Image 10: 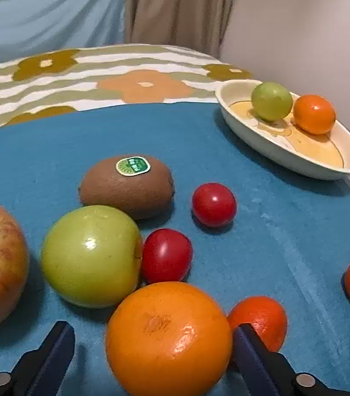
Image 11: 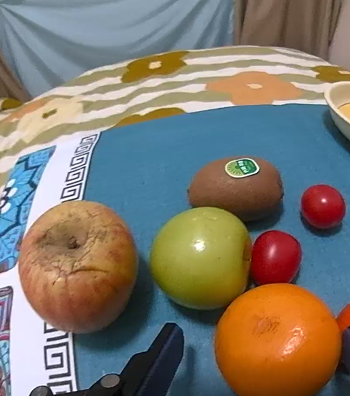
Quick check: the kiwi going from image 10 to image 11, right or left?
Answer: Right.
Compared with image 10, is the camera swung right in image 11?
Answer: No.
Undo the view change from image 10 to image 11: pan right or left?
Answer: Right.
